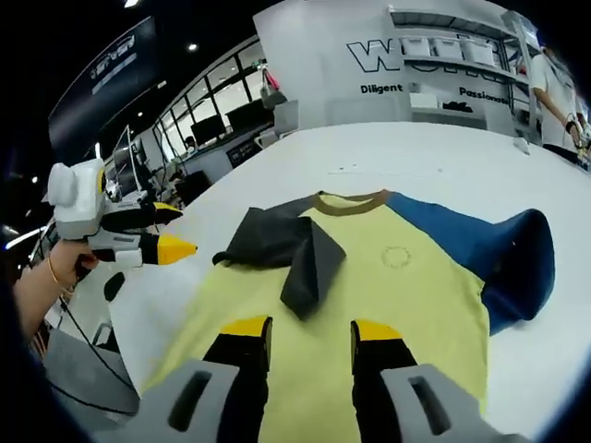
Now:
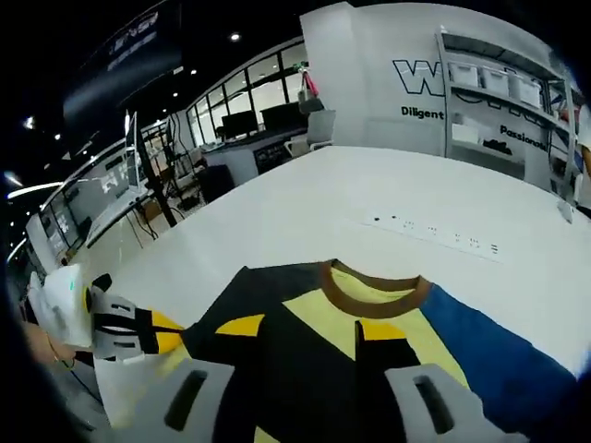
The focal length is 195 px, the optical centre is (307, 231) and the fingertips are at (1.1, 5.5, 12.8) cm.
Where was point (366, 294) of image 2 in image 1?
[346, 204]
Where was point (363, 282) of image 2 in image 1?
[344, 199]
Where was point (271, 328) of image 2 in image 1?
[277, 239]
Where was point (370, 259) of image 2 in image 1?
[346, 188]
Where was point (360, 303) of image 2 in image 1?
[342, 208]
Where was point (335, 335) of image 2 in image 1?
[327, 228]
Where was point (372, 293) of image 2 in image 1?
[351, 202]
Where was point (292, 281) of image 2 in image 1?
[292, 207]
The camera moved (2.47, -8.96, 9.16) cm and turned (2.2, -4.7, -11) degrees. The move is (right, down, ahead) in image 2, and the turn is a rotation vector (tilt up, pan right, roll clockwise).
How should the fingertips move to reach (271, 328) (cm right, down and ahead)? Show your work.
Same point in image 1: (277, 239)
Lens distortion: too large to triangulate
Depth ≈ 19.1 cm
Right of the camera ≈ -3.9 cm
Down from the camera ≈ 10.4 cm
Offset = (right, down, depth) − fingertips = (-3.9, 10.4, 19.1) − (1.1, 5.5, 12.8) = (-5.0, 4.9, 6.3) cm
Is that point where the fingertips would close? no
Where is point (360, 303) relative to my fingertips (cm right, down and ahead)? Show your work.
Same point in image 1: (342, 208)
Lens distortion: too large to triangulate
Depth ≈ 20.1 cm
Right of the camera ≈ 5.9 cm
Down from the camera ≈ 7.9 cm
Offset = (right, down, depth) − fingertips = (5.9, 7.9, 20.1) − (1.1, 5.5, 12.8) = (4.8, 2.4, 7.3) cm
Is that point where the fingertips would close? no
